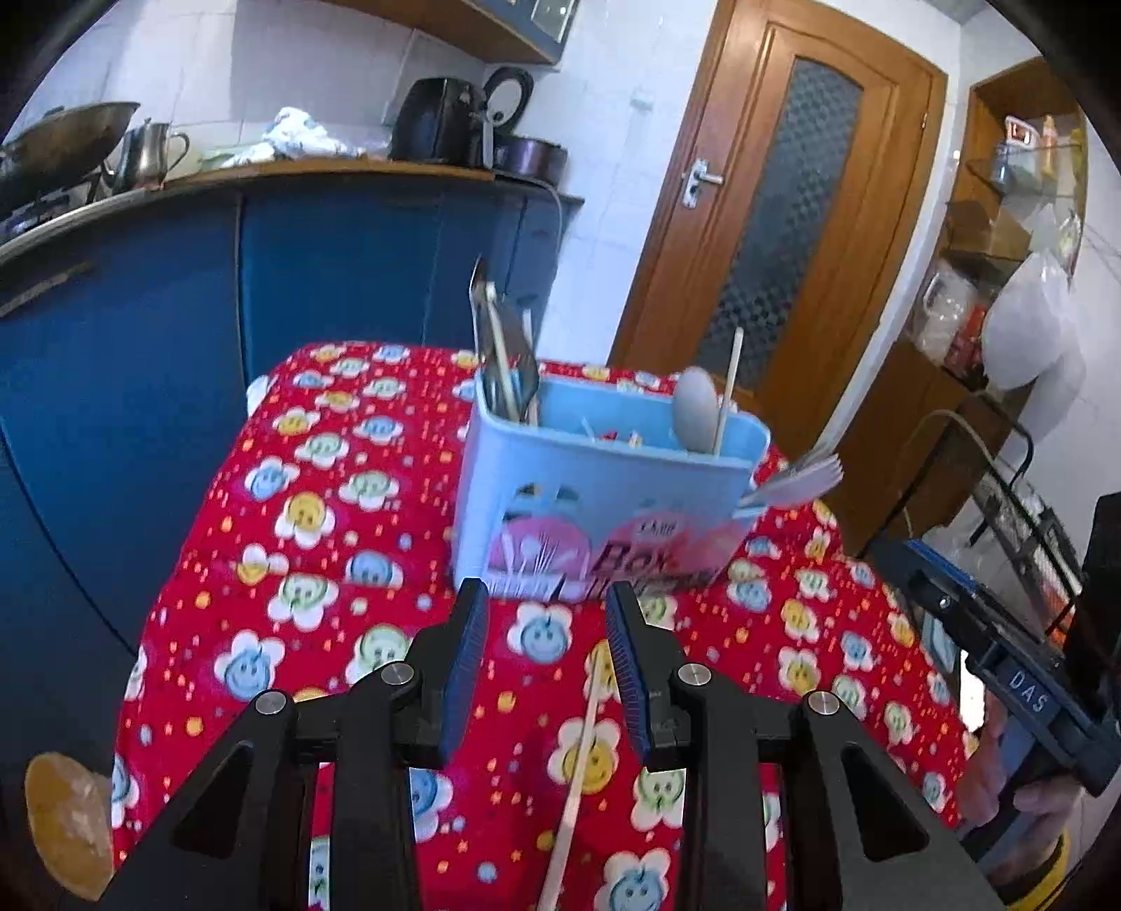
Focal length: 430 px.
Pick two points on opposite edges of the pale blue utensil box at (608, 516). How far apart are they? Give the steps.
Physical size ~ 12.1 cm
Endpoints: (602, 593), (620, 389)
Size in pixels = sqrt((620 - 602)**2 + (593 - 389)**2) = 205 px
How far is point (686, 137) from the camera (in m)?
1.033
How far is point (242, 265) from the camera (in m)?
0.409
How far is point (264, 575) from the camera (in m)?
0.206
